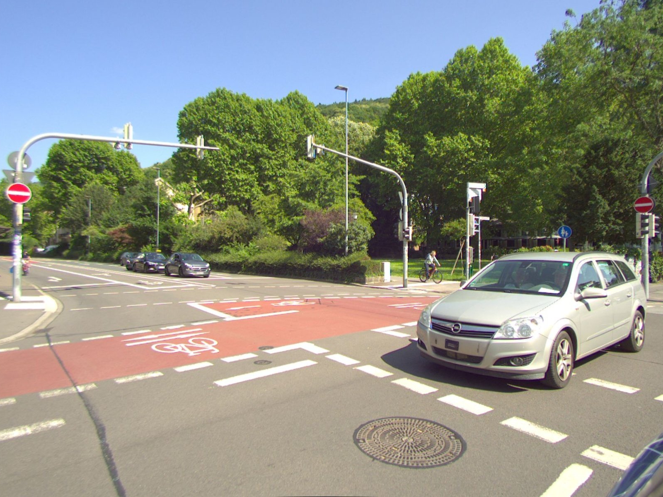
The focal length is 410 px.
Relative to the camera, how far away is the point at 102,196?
231 feet

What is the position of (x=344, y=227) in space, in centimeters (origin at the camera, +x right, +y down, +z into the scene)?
(76, -117, 2366)

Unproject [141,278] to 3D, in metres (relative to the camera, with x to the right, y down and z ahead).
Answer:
(-10.31, 1.59, 22.20)

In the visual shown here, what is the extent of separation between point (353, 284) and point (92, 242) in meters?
55.3

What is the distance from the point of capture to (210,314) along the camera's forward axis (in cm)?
980

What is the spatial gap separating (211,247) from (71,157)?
192 feet

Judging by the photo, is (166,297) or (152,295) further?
(152,295)

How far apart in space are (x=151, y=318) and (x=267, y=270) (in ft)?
62.6

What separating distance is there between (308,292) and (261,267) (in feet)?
46.5

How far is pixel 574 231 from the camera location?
1996cm

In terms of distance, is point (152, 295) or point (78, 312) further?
point (152, 295)

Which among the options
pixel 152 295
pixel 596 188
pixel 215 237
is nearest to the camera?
pixel 152 295

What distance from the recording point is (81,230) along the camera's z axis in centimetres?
6984

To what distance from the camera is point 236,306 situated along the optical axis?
11.3 m

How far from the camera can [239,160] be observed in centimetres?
6877

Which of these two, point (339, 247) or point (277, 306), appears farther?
point (339, 247)

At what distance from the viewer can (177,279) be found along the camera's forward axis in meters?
21.6

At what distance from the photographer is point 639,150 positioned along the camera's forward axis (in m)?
21.1

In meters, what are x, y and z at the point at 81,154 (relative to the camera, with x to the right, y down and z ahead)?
(-47.50, -17.26, 77.50)

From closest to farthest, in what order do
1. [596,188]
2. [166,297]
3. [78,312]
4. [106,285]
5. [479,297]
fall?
1. [479,297]
2. [78,312]
3. [166,297]
4. [106,285]
5. [596,188]

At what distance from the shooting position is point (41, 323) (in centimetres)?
908

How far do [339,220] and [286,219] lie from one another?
1420 centimetres

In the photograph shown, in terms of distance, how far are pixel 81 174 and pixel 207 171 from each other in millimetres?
29142
